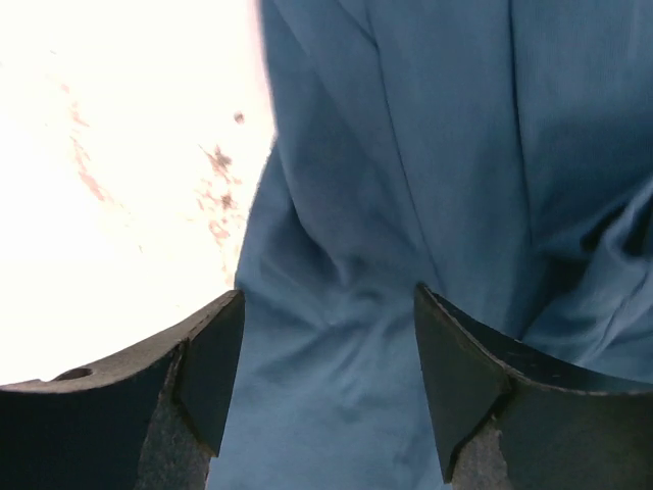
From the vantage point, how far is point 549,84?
128 millimetres

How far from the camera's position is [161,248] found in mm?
179

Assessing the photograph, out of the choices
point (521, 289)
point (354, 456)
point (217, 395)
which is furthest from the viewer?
point (354, 456)

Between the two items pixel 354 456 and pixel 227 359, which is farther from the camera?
pixel 354 456

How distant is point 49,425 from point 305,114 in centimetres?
12.3

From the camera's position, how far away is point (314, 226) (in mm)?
161

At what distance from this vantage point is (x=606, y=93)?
0.12 metres

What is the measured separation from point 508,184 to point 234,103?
10.8cm

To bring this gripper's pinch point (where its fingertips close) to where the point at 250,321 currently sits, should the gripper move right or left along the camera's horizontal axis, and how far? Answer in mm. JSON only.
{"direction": "left", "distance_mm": 36}

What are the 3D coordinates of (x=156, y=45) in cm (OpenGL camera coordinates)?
(-6.7, 7.7, -15.1)

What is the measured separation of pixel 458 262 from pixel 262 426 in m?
0.13

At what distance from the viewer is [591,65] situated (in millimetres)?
123

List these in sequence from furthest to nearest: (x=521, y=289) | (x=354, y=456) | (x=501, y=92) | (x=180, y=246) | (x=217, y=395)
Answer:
(x=354, y=456) > (x=180, y=246) > (x=521, y=289) > (x=501, y=92) > (x=217, y=395)

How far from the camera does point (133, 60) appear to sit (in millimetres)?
154

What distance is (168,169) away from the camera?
0.17m

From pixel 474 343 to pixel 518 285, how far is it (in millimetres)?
77

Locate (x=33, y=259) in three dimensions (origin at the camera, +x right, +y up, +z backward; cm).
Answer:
(-14.3, -0.6, -18.9)

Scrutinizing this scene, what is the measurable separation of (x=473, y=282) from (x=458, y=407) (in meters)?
0.07

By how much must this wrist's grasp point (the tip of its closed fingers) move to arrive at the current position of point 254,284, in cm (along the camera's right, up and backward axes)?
(-3.2, 0.2, -2.6)

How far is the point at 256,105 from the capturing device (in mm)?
154

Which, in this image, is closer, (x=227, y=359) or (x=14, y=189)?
(x=227, y=359)

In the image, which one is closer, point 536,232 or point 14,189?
point 536,232

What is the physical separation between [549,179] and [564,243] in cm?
2.5

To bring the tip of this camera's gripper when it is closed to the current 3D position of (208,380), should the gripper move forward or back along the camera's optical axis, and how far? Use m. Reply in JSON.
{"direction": "back", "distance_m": 0.045}

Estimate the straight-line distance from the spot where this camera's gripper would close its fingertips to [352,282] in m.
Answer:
0.02

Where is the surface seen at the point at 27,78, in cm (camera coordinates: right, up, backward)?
(-12.4, 6.9, -16.1)

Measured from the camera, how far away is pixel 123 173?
0.555 feet
